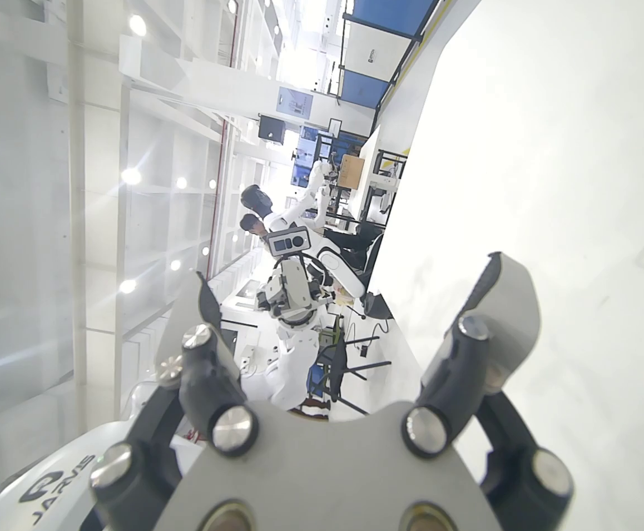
Query: Is the gap between the camera and the surface at (x=399, y=230) smaller than 100 centimeters? (Y/N)
Result: Y.
Query: Work out how far the surface at (x=64, y=236) is from the camera's viewpoint. [centimetres]
Result: 330 centimeters.
Query: please estimate depth for the surface at (x=387, y=24)
[centimetres]
Result: 286 centimeters.
Query: From where the camera is, is the surface at (x=621, y=127) the more distant one compared to the surface at (x=55, y=84)? (Y/N)
Result: N.
Query: the surface at (x=288, y=236) further than 20 centimeters from cam
(Y/N)
Result: Y.
